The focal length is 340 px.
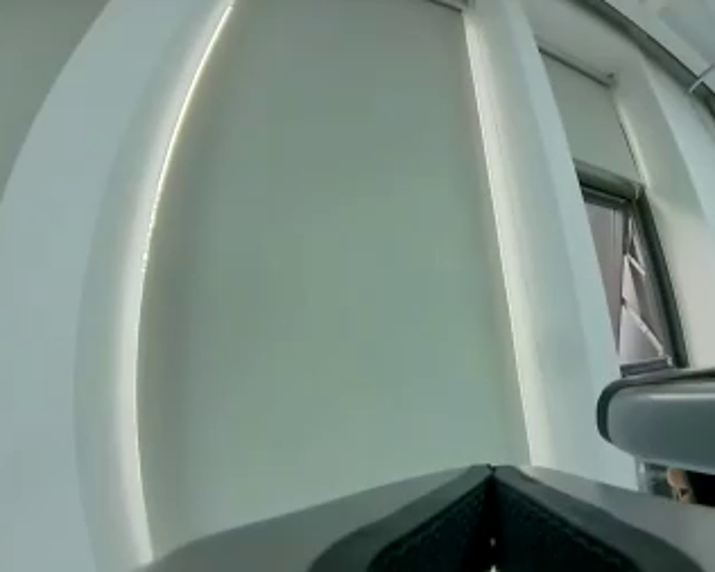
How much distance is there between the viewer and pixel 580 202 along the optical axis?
621 mm

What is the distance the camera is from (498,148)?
2.635 ft

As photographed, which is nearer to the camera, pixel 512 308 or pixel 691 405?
pixel 691 405

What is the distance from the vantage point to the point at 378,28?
942 millimetres

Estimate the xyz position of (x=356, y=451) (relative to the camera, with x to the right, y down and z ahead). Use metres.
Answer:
(-0.015, 0.289, 0.584)

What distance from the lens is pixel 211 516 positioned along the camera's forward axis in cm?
52.1

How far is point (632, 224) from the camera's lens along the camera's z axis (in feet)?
3.507

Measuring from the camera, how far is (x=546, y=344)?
614 millimetres

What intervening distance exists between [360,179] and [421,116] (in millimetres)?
275

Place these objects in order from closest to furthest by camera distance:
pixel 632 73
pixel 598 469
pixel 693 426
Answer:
pixel 693 426 → pixel 598 469 → pixel 632 73

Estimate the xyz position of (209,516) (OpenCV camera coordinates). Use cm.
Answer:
(-26.9, 36.4, 52.0)

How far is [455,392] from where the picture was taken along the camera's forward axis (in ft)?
2.090

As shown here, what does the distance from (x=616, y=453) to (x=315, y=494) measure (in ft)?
1.795

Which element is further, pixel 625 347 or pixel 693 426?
pixel 625 347

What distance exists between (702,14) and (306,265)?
86.78 inches

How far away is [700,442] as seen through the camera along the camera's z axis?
0.197 ft

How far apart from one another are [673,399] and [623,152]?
1524mm

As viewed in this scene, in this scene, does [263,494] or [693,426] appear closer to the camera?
[693,426]

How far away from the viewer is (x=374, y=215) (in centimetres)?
73.7

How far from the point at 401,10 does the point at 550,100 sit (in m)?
0.640

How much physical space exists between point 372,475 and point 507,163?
759mm

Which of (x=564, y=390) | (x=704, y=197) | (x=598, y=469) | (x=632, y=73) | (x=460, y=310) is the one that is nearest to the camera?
(x=598, y=469)

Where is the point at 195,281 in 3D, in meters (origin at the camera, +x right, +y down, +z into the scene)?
(-0.294, -0.010, 0.645)
